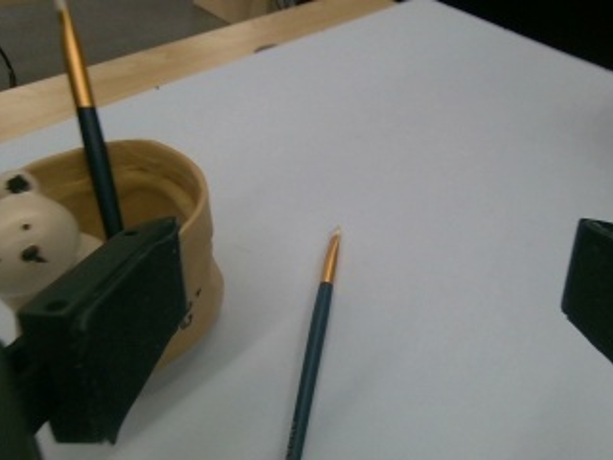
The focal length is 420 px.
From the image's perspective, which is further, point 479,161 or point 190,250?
point 479,161

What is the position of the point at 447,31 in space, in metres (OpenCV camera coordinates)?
(0.163, -0.230, 0.469)

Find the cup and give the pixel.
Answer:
(200, 276)

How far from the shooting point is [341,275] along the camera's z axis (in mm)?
232

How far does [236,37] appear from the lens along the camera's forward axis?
459 millimetres

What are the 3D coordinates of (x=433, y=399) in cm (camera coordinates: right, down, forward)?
(5.9, 7.8, 18.8)

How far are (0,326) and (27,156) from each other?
5.06 inches

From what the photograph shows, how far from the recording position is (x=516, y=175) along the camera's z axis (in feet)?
0.994

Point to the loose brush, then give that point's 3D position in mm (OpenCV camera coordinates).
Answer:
[313, 345], at (4, 55, 196)

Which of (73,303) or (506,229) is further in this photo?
(506,229)

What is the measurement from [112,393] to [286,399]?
0.129 metres

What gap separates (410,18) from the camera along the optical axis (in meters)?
0.486

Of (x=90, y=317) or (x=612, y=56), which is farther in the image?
(x=612, y=56)

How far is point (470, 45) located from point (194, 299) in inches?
16.90

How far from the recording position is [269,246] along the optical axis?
0.242 meters

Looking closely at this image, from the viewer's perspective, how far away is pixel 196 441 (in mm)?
171

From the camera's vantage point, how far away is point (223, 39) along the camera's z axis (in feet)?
1.493

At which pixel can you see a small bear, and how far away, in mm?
(6, 244), 108 mm

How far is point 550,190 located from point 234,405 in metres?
0.261

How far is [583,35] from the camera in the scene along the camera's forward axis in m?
0.683
